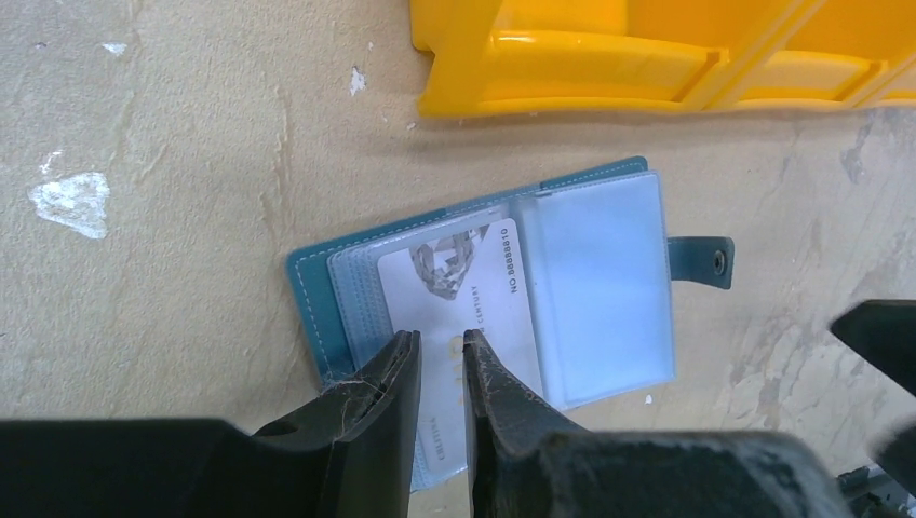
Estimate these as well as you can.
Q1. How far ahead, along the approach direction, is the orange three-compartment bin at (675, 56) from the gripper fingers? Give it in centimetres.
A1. 7.3

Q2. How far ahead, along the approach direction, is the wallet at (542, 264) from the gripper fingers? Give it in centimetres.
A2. 4.2

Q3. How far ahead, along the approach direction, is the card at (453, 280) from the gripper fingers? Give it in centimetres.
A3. 2.3

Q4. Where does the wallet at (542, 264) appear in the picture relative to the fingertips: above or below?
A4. above

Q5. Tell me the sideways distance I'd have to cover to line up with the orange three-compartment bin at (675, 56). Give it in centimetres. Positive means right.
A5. 7.8

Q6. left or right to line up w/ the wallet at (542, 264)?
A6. right

